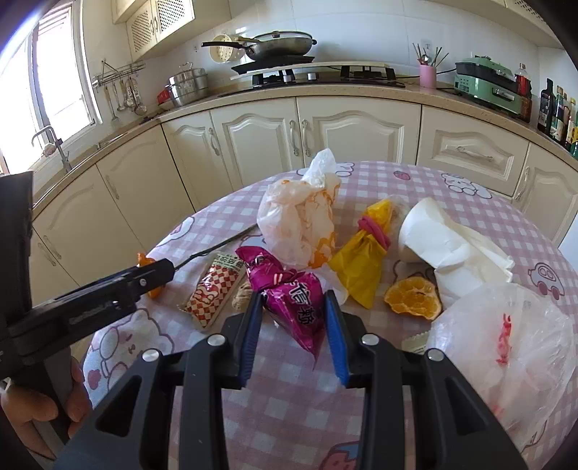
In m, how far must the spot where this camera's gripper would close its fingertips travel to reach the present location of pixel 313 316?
0.022

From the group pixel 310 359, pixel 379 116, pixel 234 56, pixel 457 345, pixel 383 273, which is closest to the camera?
pixel 457 345

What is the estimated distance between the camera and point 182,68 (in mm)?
992

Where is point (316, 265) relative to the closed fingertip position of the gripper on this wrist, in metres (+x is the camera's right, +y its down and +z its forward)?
(0.014, -0.022, 0.008)

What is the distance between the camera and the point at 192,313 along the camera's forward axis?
0.481 ft

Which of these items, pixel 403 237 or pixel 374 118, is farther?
pixel 374 118

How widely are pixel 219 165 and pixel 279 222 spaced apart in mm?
1015

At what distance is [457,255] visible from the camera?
108 mm

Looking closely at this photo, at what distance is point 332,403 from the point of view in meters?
0.103

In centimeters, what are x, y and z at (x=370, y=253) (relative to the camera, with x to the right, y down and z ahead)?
(5.6, 0.8, 15.2)

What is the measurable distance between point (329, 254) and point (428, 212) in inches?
2.97

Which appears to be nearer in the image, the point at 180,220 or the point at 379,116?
the point at 379,116

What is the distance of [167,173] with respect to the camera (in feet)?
3.611

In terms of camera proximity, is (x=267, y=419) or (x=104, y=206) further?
(x=104, y=206)

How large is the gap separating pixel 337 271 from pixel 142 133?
48.19 inches

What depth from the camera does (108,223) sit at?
0.826m

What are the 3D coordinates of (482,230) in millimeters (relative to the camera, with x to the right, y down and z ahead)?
(205, -13, 174)

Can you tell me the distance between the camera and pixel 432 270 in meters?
0.156

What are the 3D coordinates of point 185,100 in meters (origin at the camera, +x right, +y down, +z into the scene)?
(-0.693, -0.926, 1.123)

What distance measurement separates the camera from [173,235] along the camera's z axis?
0.234 m

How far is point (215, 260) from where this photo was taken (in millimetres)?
187

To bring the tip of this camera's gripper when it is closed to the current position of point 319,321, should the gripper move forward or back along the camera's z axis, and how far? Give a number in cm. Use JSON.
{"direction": "back", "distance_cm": 1.9}

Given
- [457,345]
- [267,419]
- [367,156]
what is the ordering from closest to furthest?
[457,345] → [267,419] → [367,156]

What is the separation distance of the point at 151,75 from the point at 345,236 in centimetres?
197.6

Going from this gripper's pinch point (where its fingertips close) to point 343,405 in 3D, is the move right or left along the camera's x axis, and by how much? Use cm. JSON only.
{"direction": "right", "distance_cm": 2.9}

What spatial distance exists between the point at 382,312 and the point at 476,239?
0.089m

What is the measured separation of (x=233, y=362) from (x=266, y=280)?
0.061 meters
